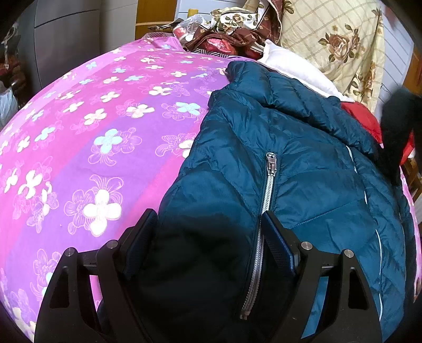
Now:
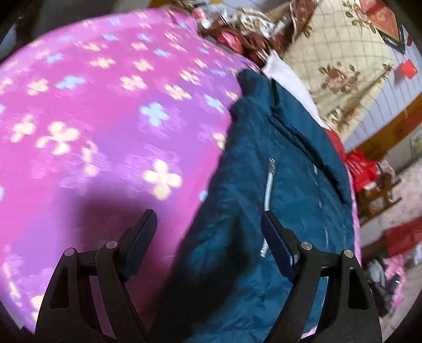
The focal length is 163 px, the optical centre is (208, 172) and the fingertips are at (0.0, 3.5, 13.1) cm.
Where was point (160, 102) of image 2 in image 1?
[116, 127]
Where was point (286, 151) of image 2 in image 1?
[296, 136]
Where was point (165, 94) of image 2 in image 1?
[124, 117]
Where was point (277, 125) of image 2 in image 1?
[278, 107]
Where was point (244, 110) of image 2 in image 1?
[217, 99]
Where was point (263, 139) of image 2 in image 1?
[252, 129]
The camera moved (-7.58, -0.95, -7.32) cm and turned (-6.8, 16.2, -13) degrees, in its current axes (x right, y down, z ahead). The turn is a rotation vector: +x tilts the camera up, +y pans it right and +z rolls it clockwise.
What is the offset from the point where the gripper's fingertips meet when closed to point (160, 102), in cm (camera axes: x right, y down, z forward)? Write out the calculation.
Match in image 1: (116, 127)
Lens distortion: too large to triangulate
Depth by eye ≈ 20.4 cm
Right of the camera ≈ -6.7 cm
Down from the camera ≈ -9.7 cm
From the fingertips = (right, down, depth) - fingertips = (-6.7, -9.7, 20.4) - (0.0, 3.5, 13.1) = (-6.7, -13.2, 7.3) cm
Between the fingers? no
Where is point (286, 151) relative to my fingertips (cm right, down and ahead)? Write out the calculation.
Match in image 1: (296, 136)
Lens distortion: noticeable, but triangulation still works here
Corrected for the turn = (296, 136) rotated by (6.8, -16.2, 13) degrees = (252, 135)
Parallax in x = 252 - 286 = -34 px
Pixels from centre = 252 - 208 = 44 px
Depth = (focal length × move right - pixels from centre × move ahead) / parallax = (163 × (-7.58) - 44 × (-7.32)) / (-34) = (-1235.54 - (-322.08)) / (-34) = -913.46 / (-34) = 26.9 cm
Right of the camera ≈ 14.0 cm
Down from the camera ≈ -3.9 cm
From the fingertips = (right, down, depth) - fingertips = (14.0, -3.9, 26.9) - (0.0, 3.5, 13.1) = (14.0, -7.4, 13.8) cm
Between the fingers? no
